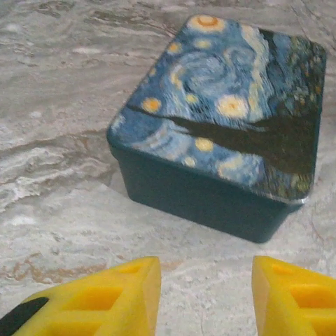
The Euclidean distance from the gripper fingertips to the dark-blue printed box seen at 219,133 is 101 millimeters.
